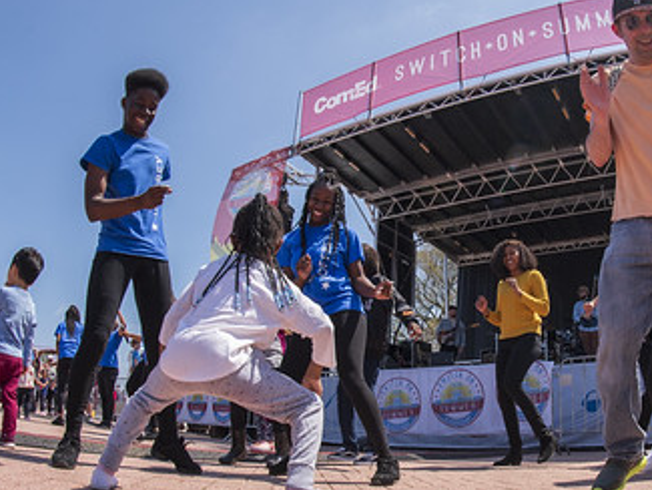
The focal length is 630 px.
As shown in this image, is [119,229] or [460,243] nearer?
[119,229]

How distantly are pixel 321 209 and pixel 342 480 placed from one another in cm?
175

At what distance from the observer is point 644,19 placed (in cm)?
255

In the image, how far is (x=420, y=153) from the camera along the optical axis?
55.9 feet

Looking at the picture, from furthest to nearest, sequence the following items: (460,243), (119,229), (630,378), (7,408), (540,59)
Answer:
(460,243) → (540,59) → (7,408) → (119,229) → (630,378)

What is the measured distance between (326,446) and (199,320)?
724 cm

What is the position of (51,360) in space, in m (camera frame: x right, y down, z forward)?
(-8.54, 3.75, 21.59)

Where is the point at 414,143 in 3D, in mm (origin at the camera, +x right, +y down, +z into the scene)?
(2367, -2645, 16622)

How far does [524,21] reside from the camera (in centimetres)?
1334

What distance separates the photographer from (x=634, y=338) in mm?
2402

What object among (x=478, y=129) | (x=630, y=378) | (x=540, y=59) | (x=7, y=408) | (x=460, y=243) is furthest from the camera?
(x=460, y=243)

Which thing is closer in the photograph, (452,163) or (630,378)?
(630,378)

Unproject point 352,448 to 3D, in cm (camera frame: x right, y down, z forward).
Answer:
(23, 180, 546)

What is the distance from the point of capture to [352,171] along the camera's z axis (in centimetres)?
1797

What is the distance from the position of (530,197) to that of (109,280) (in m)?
17.0

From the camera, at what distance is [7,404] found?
189 inches

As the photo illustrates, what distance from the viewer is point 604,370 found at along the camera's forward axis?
2441 mm

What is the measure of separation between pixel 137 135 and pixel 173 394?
1.85m

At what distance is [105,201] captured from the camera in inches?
141

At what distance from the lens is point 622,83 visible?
8.93 ft

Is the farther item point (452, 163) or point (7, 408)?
point (452, 163)

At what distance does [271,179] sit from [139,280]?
1430cm

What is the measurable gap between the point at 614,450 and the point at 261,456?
353 centimetres
